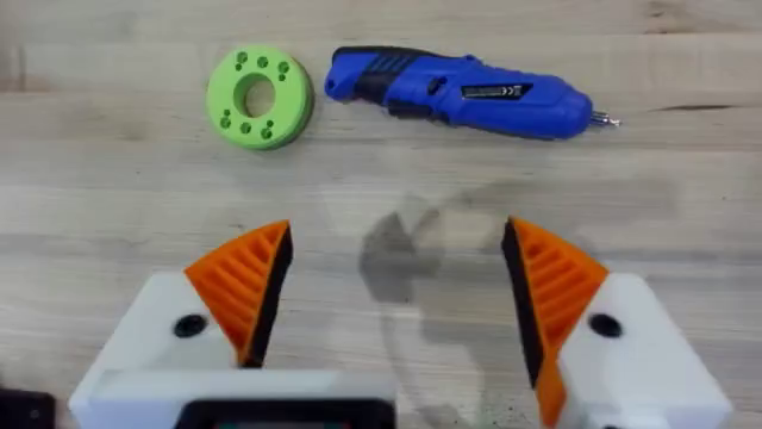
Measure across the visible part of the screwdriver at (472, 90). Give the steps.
True span ≈ 4.9 cm
Edges: (467, 125), (477, 59)
Span in the image = √((477 - 467)² + (125 - 59)²) = 67 px
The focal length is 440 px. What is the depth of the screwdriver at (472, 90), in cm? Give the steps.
Distance = focal length · true span / span in the image = 440 · 4.9 / 67 = 32.2 cm
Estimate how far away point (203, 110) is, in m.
0.393
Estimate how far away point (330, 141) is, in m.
0.376
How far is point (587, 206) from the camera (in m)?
0.345
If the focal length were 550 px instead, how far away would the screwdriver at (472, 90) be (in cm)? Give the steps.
Distance = focal length · true span / span in the image = 550 · 4.9 / 67 = 40.2 cm
